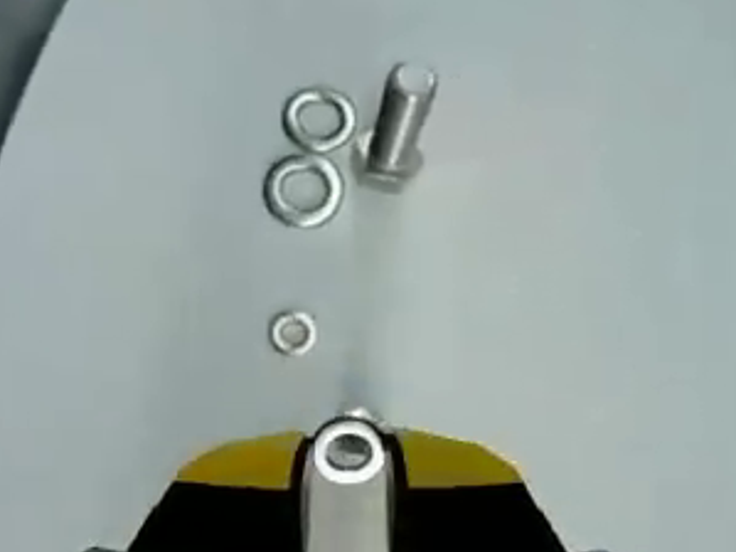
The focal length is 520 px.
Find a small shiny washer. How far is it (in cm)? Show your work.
Location: (321, 94)
Edge pixels: (284, 120), (355, 120)
Span in pixels = 355 − 284 = 71 px
Real span ≈ 3.5 cm
Depth = focal length × real span ÷ span in pixels = 520 × 3.5 ÷ 71 = 25.6 cm
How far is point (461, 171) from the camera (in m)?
0.249
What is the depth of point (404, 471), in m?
0.091
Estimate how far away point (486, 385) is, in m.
0.208
